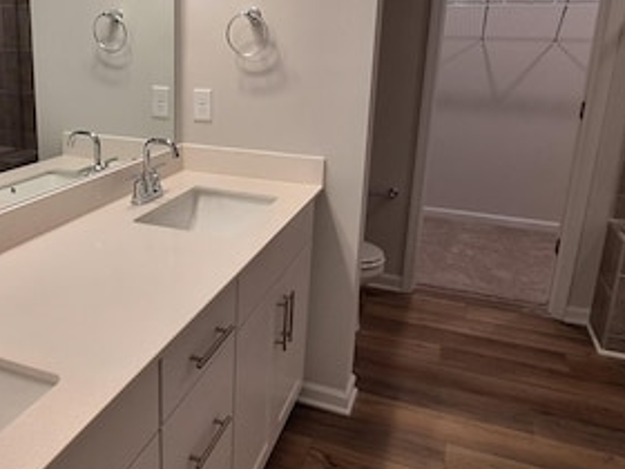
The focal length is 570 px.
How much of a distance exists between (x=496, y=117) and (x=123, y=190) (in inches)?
131

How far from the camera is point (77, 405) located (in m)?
0.81

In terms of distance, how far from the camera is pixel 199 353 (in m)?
1.17

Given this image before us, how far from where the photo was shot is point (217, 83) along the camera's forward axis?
6.56ft

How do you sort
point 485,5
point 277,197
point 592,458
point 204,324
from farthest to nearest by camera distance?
point 485,5
point 592,458
point 277,197
point 204,324

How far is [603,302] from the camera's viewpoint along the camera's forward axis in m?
2.93

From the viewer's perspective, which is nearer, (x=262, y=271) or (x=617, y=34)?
(x=262, y=271)

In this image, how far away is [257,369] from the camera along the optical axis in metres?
1.62

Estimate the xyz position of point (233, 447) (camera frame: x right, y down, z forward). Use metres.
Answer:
(-0.22, 0.53, 1.49)

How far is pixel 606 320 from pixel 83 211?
239 cm

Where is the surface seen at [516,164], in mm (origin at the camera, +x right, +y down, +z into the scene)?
(1461, -556, 4471)

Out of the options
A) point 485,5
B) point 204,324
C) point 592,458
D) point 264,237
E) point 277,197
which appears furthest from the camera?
point 485,5

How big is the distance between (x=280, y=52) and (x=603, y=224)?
75.5 inches

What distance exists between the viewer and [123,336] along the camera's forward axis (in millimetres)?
990

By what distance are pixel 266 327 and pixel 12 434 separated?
3.11 feet

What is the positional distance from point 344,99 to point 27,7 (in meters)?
1.02

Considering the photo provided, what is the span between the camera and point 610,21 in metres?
2.69

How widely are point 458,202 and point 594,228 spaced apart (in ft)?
5.57

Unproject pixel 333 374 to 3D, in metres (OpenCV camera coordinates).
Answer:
(0.05, 0.52, 2.27)

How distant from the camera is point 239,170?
6.83 ft

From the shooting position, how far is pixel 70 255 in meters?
1.33
